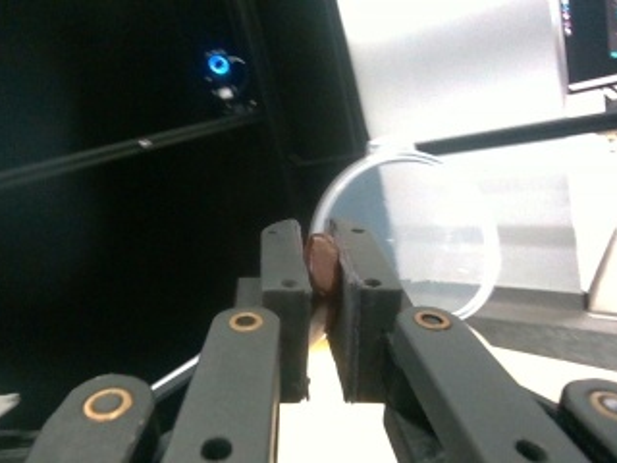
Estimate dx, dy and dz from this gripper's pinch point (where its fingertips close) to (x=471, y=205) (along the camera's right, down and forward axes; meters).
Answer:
(0.108, -0.024, 0.175)

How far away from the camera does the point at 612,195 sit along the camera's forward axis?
1.61 meters

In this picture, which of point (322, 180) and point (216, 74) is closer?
point (216, 74)

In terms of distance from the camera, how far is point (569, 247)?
1.70m

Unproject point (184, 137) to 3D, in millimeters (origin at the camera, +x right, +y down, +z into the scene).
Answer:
(-402, -301, 1321)

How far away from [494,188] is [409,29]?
2.345 feet

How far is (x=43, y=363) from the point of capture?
3.422 ft

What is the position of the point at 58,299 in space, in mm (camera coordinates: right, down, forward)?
(-670, 184, 1069)

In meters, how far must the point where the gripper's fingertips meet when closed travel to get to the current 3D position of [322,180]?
1.51

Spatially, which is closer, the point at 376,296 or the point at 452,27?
the point at 376,296

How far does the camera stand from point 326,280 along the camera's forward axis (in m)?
0.10

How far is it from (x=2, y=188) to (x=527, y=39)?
1.63 m

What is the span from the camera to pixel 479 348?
66 mm

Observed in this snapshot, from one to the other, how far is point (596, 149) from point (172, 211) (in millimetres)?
1480

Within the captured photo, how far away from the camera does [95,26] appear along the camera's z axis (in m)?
1.15

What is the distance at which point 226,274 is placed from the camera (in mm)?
1460

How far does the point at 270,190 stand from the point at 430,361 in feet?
5.15

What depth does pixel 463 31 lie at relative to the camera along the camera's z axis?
1.53 meters

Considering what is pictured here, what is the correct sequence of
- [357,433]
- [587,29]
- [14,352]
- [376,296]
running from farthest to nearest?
[587,29] → [14,352] → [357,433] → [376,296]

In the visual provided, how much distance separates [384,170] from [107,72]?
44.45 inches

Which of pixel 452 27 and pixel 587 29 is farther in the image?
pixel 452 27

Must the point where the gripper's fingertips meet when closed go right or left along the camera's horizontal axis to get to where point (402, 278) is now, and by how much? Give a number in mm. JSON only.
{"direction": "right", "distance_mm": 72}

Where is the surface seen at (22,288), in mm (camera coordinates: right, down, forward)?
(-728, 145, 1005)

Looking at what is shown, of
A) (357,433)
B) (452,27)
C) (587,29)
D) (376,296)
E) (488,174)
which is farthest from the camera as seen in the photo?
(488,174)

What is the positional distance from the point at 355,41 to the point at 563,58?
777mm

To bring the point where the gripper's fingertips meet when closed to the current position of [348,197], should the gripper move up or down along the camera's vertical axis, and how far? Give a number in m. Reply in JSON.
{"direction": "up", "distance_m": 0.036}

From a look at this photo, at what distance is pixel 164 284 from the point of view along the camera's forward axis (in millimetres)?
1292
